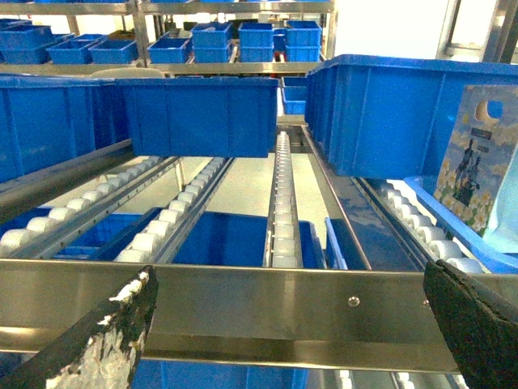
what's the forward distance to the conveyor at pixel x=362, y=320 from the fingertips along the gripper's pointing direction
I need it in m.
0.099 meters

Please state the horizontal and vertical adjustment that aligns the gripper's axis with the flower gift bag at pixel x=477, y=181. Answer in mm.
Right 206 millimeters, then down 81 millimeters

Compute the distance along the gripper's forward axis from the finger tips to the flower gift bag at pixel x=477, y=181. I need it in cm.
22.2 centimeters

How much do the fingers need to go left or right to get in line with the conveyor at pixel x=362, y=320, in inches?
Right 2.6 inches

